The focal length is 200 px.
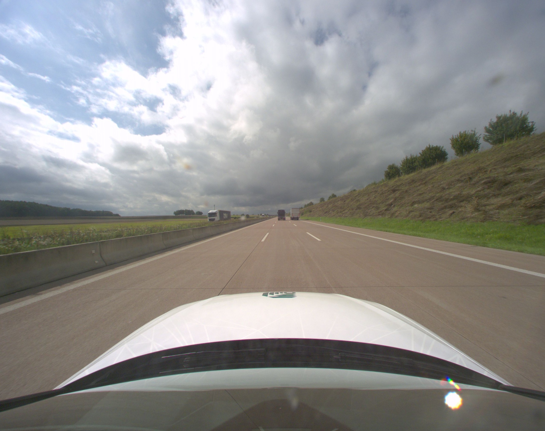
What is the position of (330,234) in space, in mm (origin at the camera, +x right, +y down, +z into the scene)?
(4204, 1523, 15733)

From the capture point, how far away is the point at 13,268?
14.7 ft

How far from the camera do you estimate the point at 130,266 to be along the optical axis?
6.49 meters

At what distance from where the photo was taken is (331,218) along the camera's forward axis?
54517 mm

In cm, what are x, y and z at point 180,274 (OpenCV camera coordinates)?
(-256, 159, 544)

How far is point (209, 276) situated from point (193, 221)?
40.8ft

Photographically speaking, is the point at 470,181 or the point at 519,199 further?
the point at 470,181

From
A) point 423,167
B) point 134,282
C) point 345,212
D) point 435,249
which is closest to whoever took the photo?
point 134,282

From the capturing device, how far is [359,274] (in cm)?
512

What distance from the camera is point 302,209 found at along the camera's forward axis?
66.1 m

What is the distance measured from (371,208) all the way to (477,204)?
21.0 m

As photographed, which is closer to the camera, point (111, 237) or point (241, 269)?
point (241, 269)

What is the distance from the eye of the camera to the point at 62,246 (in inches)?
217

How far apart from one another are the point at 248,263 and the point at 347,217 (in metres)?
39.7

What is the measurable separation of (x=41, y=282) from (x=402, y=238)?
15.4 m

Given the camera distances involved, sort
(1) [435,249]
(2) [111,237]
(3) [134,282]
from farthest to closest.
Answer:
(1) [435,249] → (2) [111,237] → (3) [134,282]

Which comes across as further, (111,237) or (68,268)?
(111,237)

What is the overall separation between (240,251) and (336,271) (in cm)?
471

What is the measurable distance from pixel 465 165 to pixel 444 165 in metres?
6.14

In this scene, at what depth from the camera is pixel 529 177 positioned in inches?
600

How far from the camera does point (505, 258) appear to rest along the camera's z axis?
6.61m

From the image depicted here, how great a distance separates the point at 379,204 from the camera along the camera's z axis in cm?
3547

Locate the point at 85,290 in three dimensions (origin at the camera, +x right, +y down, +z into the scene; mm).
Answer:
(-4064, 1588, 4338)
